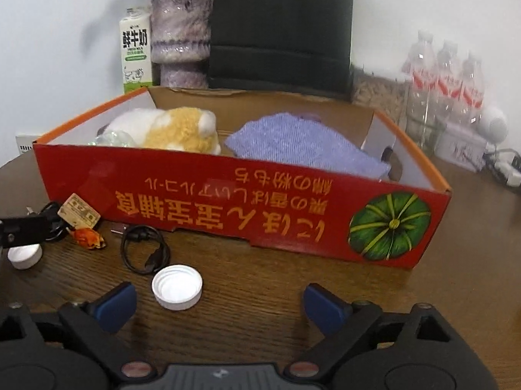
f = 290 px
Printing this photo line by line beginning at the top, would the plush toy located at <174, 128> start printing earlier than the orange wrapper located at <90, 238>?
yes
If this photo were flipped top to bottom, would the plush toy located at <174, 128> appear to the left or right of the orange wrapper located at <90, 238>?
right
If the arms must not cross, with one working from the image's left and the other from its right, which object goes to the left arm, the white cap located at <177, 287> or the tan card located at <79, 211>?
the tan card
